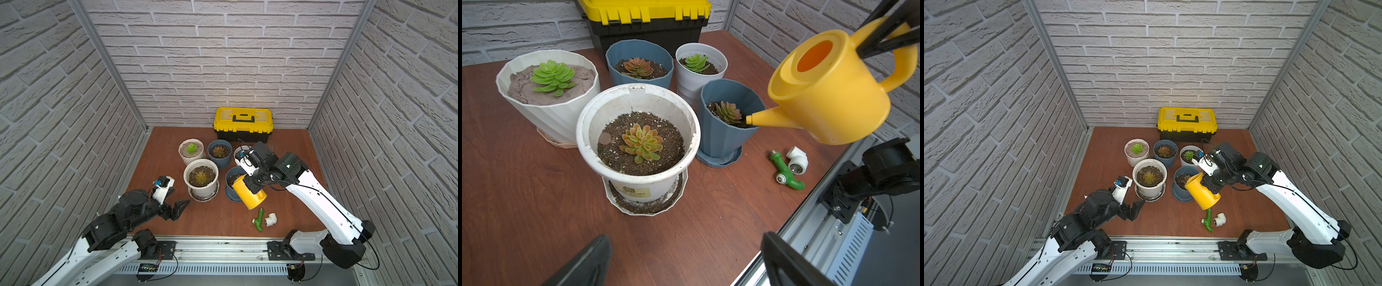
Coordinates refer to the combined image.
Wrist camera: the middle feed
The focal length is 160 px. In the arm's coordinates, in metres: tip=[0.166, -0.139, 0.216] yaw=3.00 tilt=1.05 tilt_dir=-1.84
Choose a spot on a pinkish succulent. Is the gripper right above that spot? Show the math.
Pinkish succulent: at (728, 113)
Spot straight below the gripper: (661, 251)
Gap right in the image ≈ 0.121 m
Gap up in the image ≈ 0.243 m
Image right, in the arm's axes = (cos(yaw), sin(yaw)) = (cos(3.00), sin(3.00)) = (-0.990, 0.141)
Image up, in the arm's axes = (-sin(yaw), cos(yaw)) = (-0.141, -0.990)
Move = gap right × image right + gap up × image up = 0.121 × (-0.990, 0.141) + 0.243 × (-0.141, -0.990) = (-0.154, -0.224) m
New position = tip + move = (0.166, -0.139) + (-0.154, -0.224) = (0.012, -0.363) m
Length of the move = √((-0.154)² + (-0.224)²) = 0.272 m
Lined up (within 0.02 m)? 0.272 ≥ 0.02, so no
